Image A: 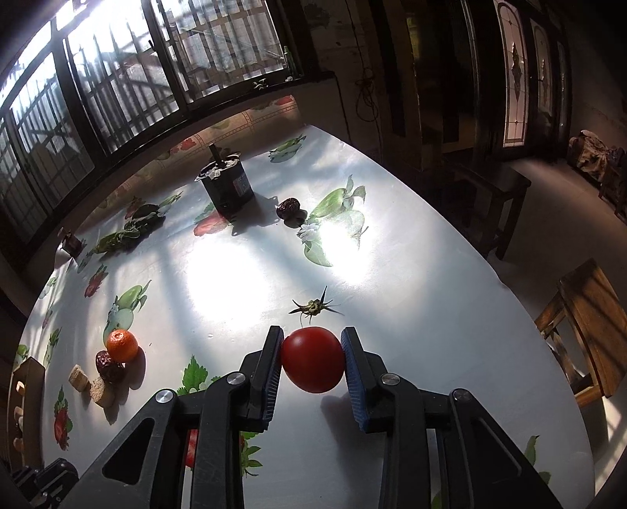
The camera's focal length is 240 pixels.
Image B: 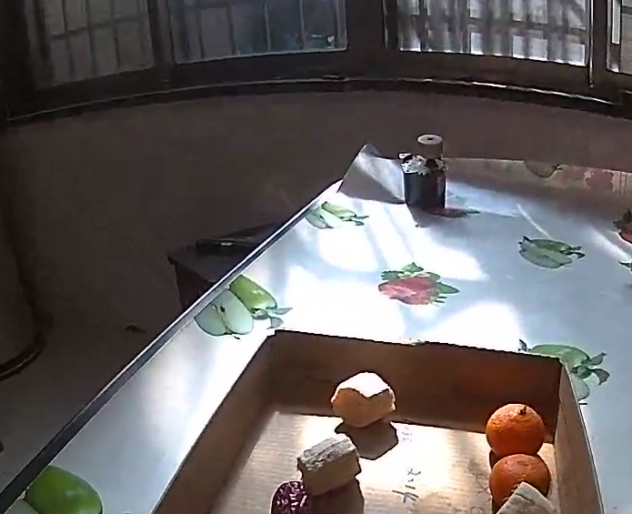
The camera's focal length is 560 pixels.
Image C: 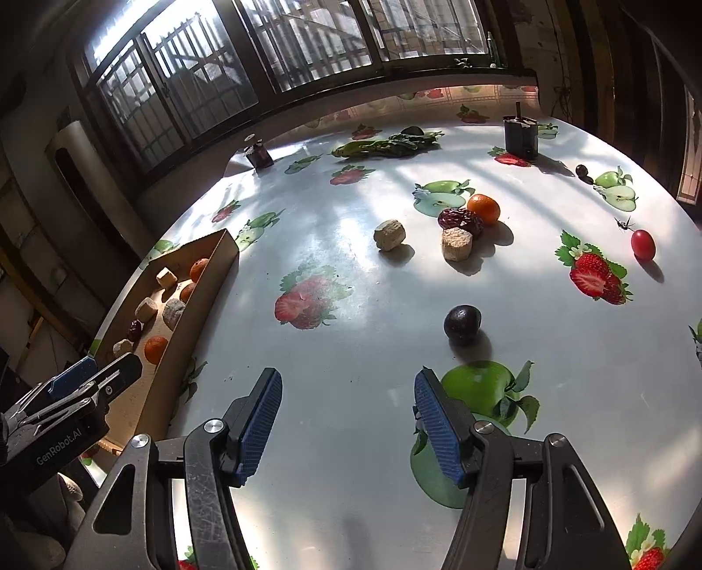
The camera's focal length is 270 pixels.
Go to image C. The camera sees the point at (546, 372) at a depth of thirteen centimetres.
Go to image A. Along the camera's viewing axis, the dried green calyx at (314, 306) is seventeen centimetres out.
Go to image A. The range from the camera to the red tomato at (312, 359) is ten centimetres.
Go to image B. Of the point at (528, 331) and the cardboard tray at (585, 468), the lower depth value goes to the cardboard tray at (585, 468).
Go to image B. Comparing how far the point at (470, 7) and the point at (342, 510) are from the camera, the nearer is the point at (342, 510).
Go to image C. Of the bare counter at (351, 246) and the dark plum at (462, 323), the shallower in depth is the dark plum.
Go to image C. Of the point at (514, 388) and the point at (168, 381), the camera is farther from the point at (168, 381).
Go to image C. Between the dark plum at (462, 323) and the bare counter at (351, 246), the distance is fifteen centimetres.
